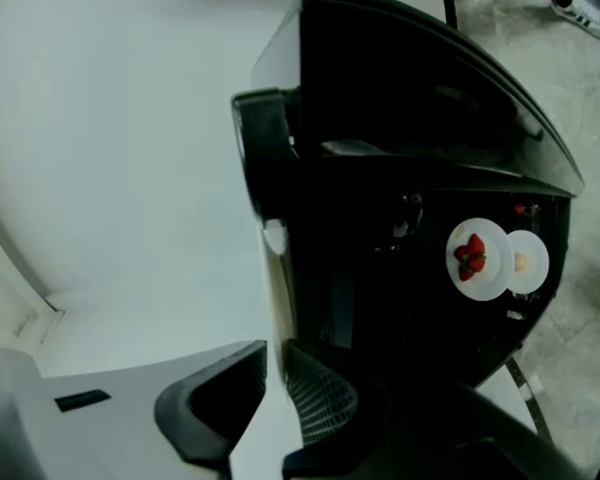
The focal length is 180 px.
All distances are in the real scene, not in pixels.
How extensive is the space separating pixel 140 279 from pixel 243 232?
646mm

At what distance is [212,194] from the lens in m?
0.677

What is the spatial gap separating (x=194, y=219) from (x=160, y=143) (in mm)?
334

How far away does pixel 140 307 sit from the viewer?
76.7 cm

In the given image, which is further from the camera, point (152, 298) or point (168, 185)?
point (152, 298)

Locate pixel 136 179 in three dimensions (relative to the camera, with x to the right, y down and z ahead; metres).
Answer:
(-0.638, -0.253, 0.541)

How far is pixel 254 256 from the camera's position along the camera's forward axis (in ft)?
2.916

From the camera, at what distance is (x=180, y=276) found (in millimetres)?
819

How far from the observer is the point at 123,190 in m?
0.536

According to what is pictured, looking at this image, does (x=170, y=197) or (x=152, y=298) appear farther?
(x=152, y=298)

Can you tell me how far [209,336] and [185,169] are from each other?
0.720 meters

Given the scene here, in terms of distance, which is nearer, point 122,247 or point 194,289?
point 122,247

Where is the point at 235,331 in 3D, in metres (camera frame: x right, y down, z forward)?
(-0.288, 0.412, 0.725)

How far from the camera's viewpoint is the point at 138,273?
2.393 ft

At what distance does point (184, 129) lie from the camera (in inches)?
20.70

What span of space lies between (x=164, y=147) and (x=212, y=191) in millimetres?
255

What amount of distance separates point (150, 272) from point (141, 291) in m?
0.182

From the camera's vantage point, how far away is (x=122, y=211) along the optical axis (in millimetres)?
570

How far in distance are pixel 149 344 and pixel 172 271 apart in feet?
1.266

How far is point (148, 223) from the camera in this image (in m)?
0.640

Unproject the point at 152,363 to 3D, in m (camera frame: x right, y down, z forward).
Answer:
(-0.636, 0.540, 0.536)
